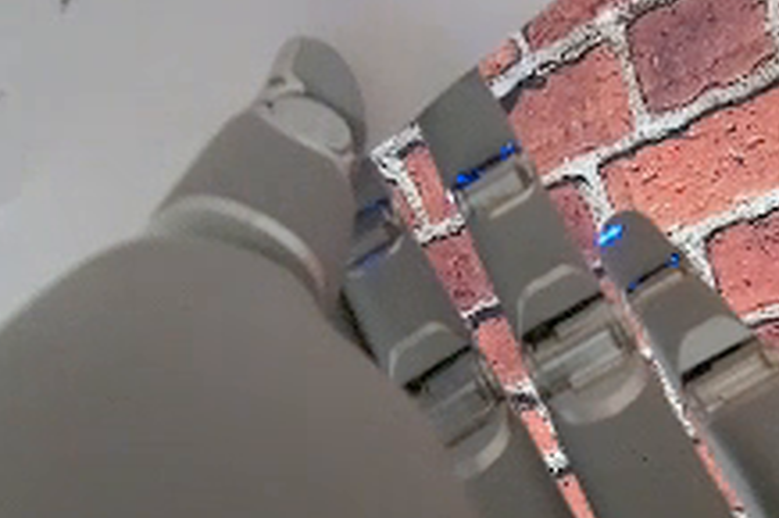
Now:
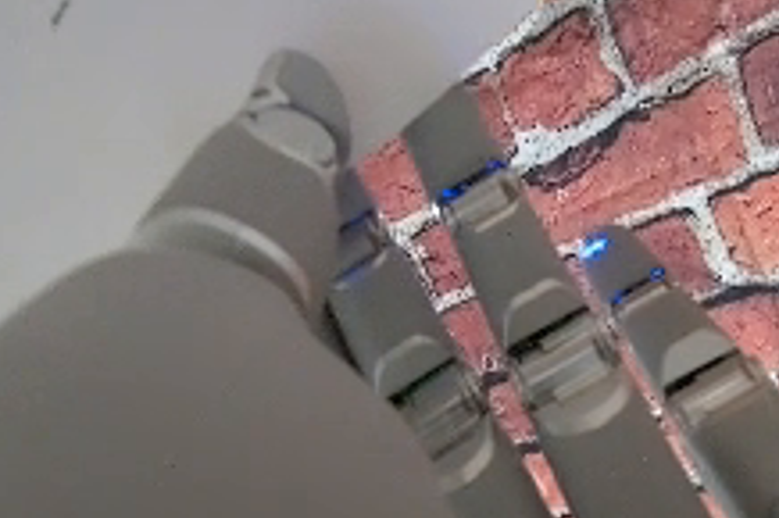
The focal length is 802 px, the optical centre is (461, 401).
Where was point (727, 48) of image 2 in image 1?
[615, 16]
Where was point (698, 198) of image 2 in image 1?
[589, 165]
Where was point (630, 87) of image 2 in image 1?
[528, 53]
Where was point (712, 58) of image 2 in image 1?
[602, 26]
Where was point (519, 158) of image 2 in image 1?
hidden
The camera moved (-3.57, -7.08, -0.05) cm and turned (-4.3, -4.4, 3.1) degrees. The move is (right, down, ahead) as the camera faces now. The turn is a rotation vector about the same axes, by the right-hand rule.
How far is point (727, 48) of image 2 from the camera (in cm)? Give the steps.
In image 1: (615, 16)
Lens distortion: small, but non-square pixels can throw off triangulation
Estimated depth ≈ 47.2 cm
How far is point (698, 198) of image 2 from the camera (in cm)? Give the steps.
In image 1: (589, 165)
Lens distortion: small, but non-square pixels can throw off triangulation
Estimated depth ≈ 52.5 cm
